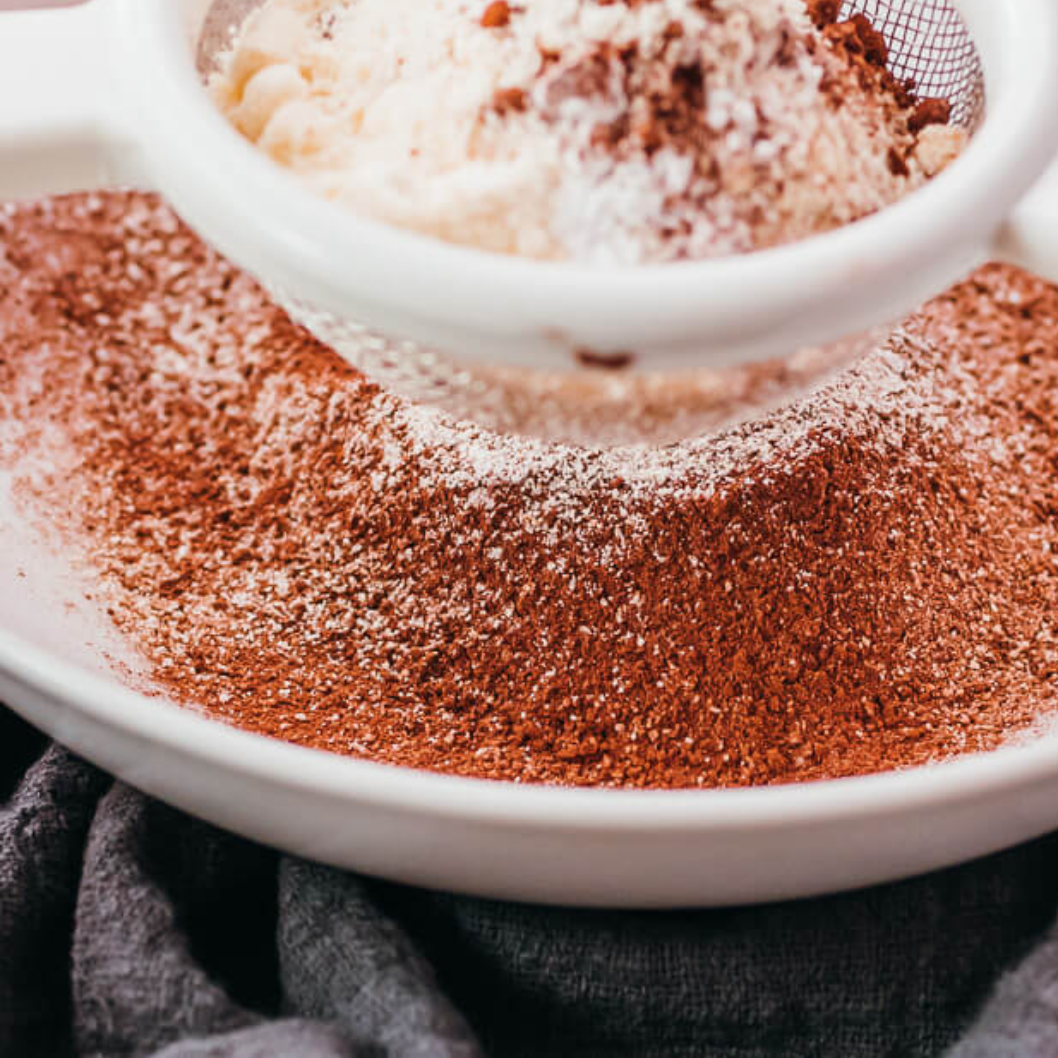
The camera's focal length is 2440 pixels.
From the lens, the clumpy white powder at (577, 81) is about 14 inches away.
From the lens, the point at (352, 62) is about 15 inches away.
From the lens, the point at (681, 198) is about 14 inches away.
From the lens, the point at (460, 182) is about 14 inches away.
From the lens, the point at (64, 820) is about 15 inches away.
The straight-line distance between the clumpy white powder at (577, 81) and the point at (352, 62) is 2 inches.
